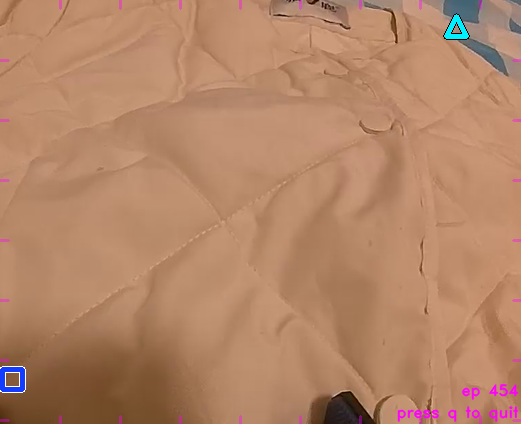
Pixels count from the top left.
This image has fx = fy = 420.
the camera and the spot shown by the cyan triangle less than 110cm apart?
Yep
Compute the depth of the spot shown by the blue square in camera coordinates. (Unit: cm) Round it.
10cm
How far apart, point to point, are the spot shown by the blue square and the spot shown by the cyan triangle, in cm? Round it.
60cm
